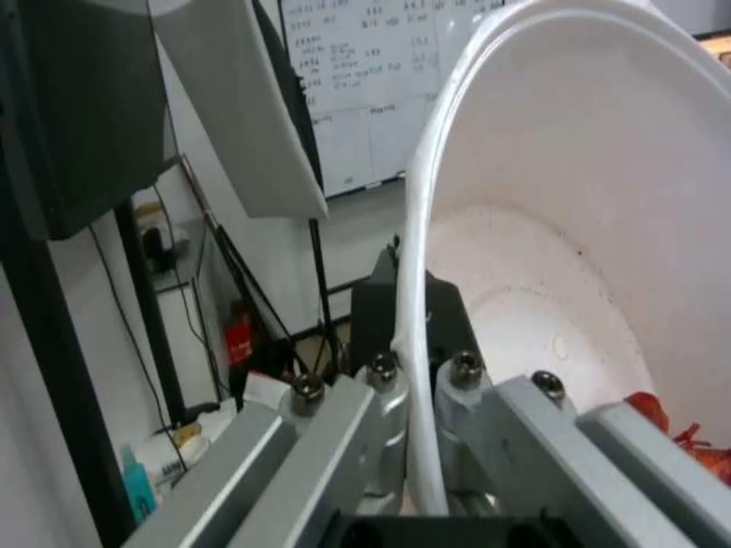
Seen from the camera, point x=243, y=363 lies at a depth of 239.0 centimeters.
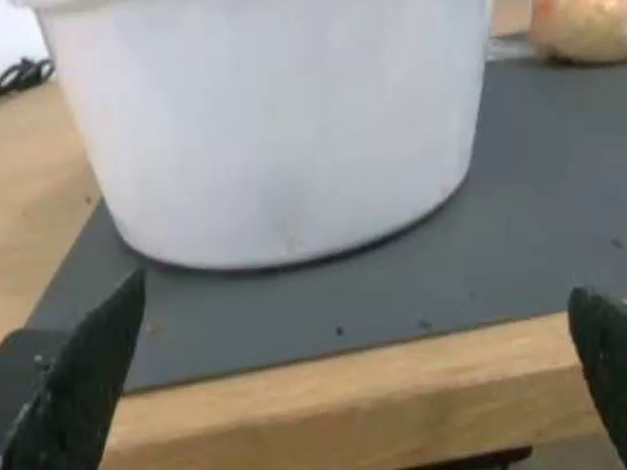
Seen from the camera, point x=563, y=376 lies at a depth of 17.1 centimeters.
